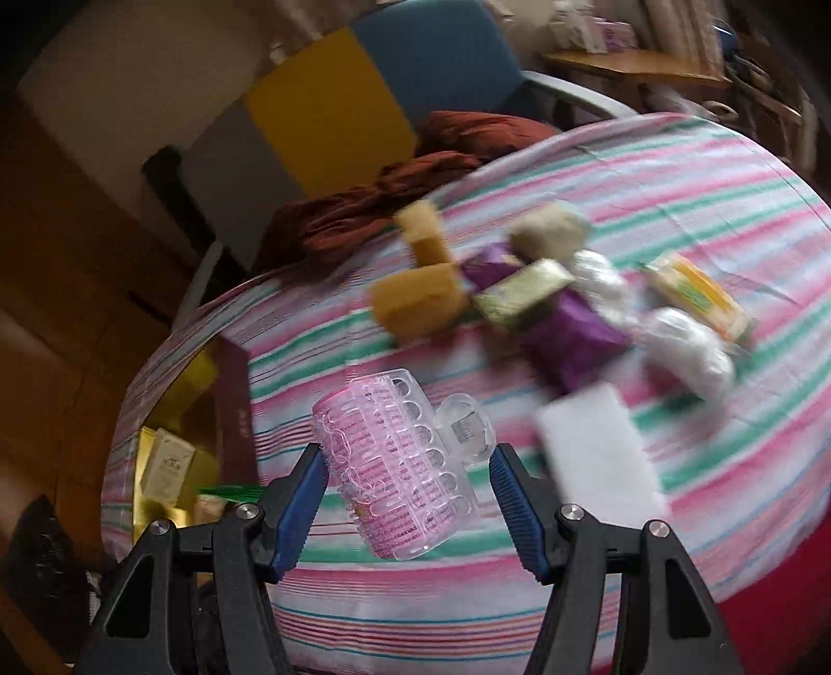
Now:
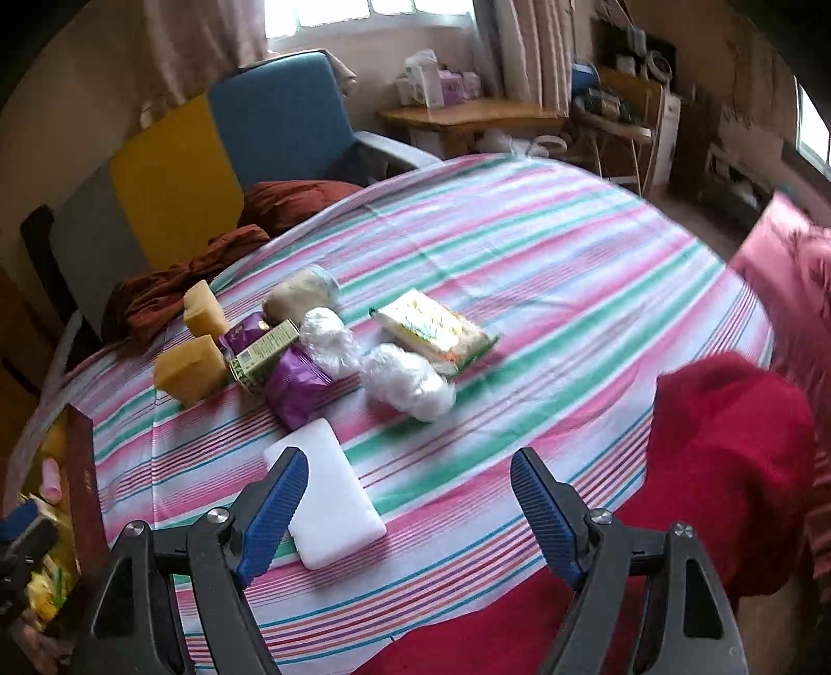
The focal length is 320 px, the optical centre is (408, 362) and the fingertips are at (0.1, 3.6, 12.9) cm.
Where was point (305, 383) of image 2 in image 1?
[595, 338]
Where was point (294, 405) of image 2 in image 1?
[578, 361]
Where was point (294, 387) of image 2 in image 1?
[582, 340]
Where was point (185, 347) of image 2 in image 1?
[421, 275]
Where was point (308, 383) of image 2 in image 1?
[598, 338]
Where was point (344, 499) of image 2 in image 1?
[634, 478]
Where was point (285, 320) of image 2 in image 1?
[543, 258]
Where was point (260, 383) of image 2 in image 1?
[520, 328]
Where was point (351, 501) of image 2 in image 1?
[641, 481]
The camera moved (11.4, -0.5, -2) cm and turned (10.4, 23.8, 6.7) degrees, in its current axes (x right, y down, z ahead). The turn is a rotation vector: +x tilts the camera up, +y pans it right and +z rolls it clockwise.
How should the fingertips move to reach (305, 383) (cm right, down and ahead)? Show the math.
In image 1: (595, 338)
Lens distortion: too large to triangulate
Estimated depth ≈ 22.8 cm
Right of the camera ≈ -7.6 cm
Down from the camera ≈ 1.6 cm
From the fingertips = (right, down, depth) - fingertips = (-7.6, 1.6, 22.8) - (0.1, 3.6, 12.9) = (-7.7, -2.0, 9.9) cm
If I closed now, would that point be between the fingertips? no
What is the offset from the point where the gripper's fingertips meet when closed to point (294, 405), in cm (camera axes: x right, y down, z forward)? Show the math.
In image 1: (578, 361)
Lens distortion: too large to triangulate
Estimated depth ≈ 23.3 cm
Right of the camera ≈ -8.7 cm
Down from the camera ≈ 3.3 cm
From the fingertips = (right, down, depth) - fingertips = (-8.7, 3.3, 23.3) - (0.1, 3.6, 12.9) = (-8.8, -0.3, 10.4) cm
If I closed now, would that point be between the fingertips? no
